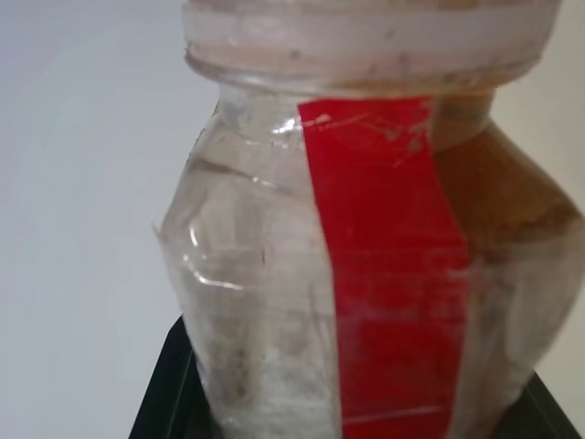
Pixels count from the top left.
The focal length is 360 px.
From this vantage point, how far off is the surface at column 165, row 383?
About 6.3cm.
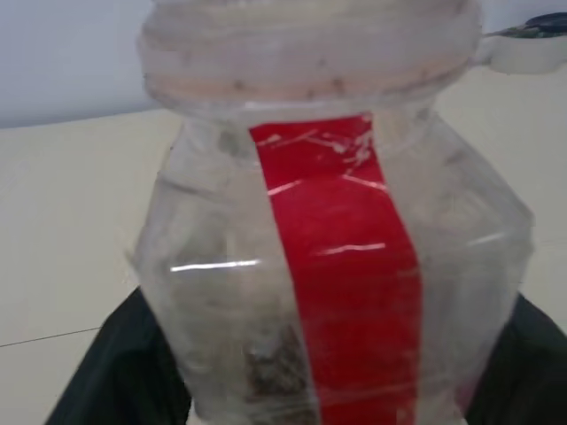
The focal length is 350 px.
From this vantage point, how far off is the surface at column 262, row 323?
About 6.9cm.
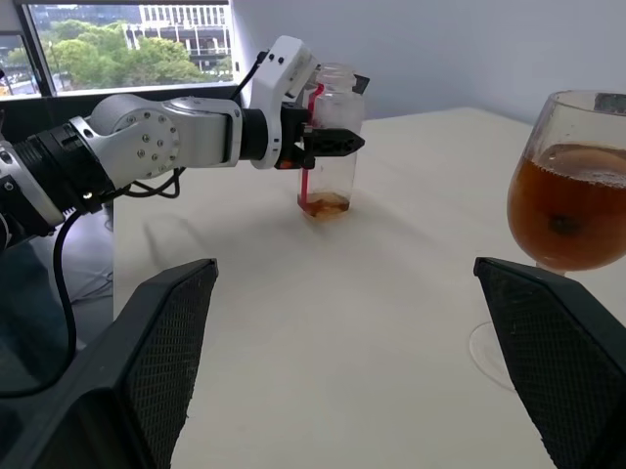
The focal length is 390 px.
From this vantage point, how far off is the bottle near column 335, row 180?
About 43.2cm.
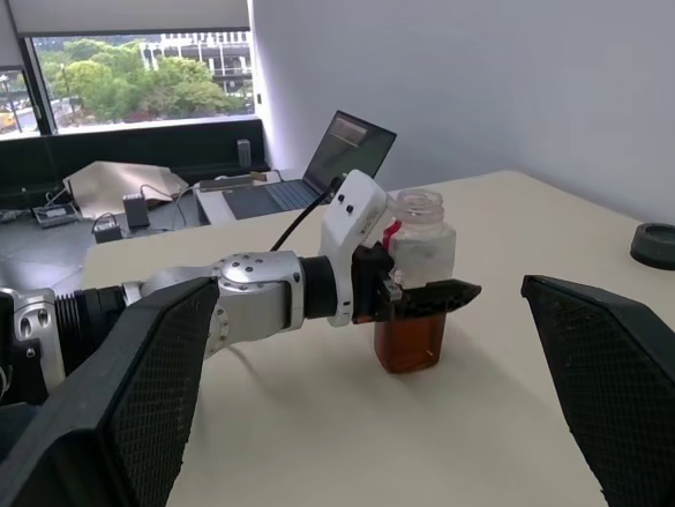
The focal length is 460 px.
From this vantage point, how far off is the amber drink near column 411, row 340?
About 36.5cm.
